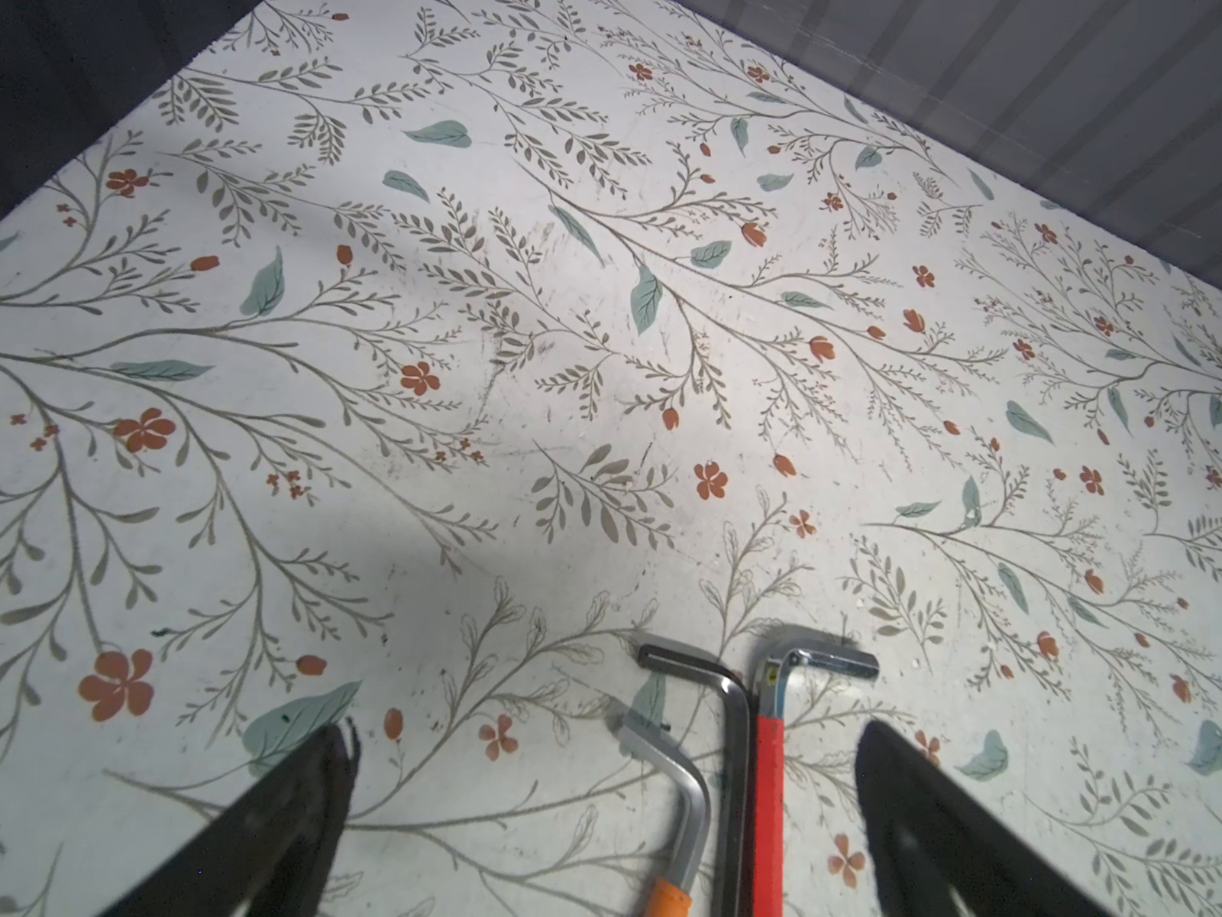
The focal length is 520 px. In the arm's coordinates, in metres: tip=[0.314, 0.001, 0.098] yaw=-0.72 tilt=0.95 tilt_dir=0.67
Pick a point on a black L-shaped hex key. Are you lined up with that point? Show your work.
Black L-shaped hex key: pixel (679, 663)
Going straight down, the gripper lands at: (534, 747)
Gap right in the picture: about 0.050 m
Gap up in the picture: about 0.024 m
Picture right, in the arm's axes = (cos(yaw), sin(yaw)) = (cos(-0.72), sin(-0.72)) = (0.752, -0.659)
Picture up, in the arm's axes = (-sin(yaw), cos(yaw)) = (0.659, 0.752)
Move = gap right * picture right + gap up * picture up = 0.050 * (0.752, -0.659) + 0.024 * (0.659, 0.752) = (0.053, -0.015) m
New position = tip + move = (0.314, 0.001) + (0.053, -0.015) = (0.367, -0.014) m
Length of the move = sqrt(0.053^2 + (-0.015)^2) = 0.055 m
Lined up (within 0.02 m)? 0.055 >= 0.02, so no
